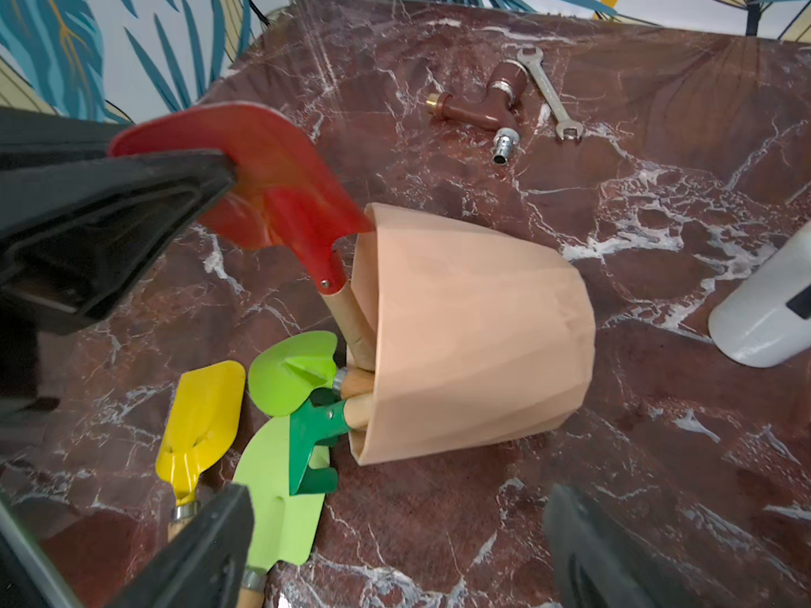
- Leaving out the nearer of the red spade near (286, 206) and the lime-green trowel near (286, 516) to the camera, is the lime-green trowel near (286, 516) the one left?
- yes
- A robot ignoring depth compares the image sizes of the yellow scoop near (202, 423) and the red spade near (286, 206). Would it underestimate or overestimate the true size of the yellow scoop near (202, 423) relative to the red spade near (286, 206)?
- underestimate
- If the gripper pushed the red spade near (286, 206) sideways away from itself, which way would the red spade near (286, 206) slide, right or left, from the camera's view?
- left
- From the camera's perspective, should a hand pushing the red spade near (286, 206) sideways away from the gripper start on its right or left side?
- right
